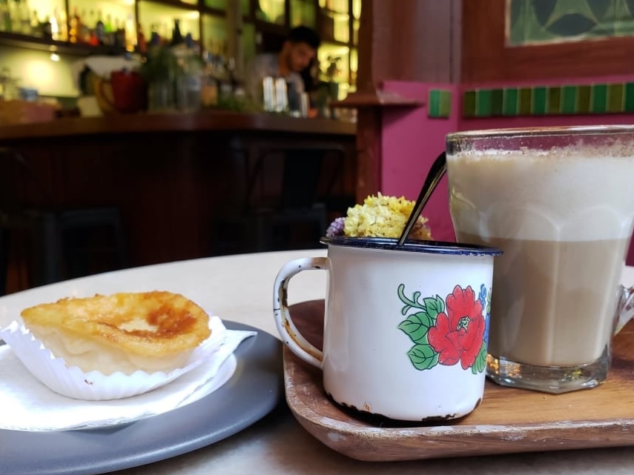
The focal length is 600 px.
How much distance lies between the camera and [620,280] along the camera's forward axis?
0.54 m

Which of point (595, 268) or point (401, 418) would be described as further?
point (595, 268)

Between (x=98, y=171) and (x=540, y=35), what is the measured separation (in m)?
2.17

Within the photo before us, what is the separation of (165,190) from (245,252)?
0.55 m

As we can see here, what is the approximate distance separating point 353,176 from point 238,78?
0.99 m

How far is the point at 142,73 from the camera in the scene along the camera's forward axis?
111 inches

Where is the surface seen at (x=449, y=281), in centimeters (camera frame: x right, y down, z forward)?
(9, 3, 40)

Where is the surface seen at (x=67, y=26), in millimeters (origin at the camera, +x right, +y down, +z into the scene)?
(-1960, -1658, 4716)

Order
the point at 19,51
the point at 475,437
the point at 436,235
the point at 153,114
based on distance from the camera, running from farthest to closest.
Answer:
the point at 19,51 → the point at 153,114 → the point at 436,235 → the point at 475,437

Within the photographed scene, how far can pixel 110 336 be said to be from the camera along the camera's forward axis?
47 centimetres

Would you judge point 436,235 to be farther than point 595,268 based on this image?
Yes

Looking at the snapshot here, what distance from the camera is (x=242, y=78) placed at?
159 inches

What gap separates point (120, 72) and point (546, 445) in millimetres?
2796

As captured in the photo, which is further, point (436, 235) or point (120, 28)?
point (120, 28)

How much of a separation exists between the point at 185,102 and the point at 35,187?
3.30 ft

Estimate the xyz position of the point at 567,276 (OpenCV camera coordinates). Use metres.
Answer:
(0.21, 0.03, 0.50)

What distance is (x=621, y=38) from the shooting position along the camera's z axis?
1726mm

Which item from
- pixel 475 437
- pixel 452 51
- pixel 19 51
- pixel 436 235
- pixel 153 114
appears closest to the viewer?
pixel 475 437

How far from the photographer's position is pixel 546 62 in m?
1.82

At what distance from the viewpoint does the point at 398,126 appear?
6.45 ft

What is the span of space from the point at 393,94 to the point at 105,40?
3764mm

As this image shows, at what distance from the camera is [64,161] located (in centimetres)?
312

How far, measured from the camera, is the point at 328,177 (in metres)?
3.40
